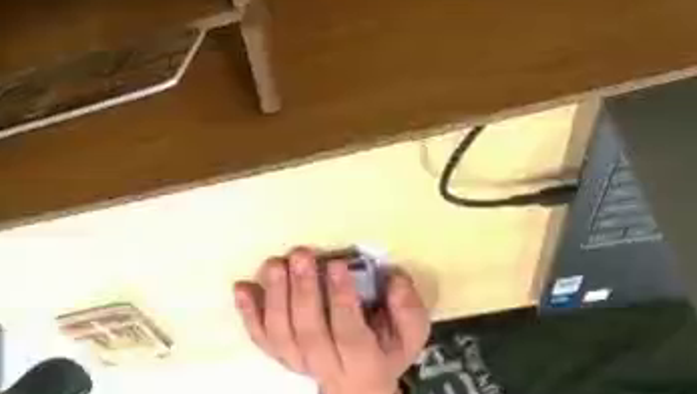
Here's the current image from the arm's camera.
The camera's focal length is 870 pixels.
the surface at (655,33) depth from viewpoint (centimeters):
19.7
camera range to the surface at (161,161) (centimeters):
20.1
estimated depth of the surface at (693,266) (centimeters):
36.9
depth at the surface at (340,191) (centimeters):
48.2
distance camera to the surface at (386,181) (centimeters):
47.8
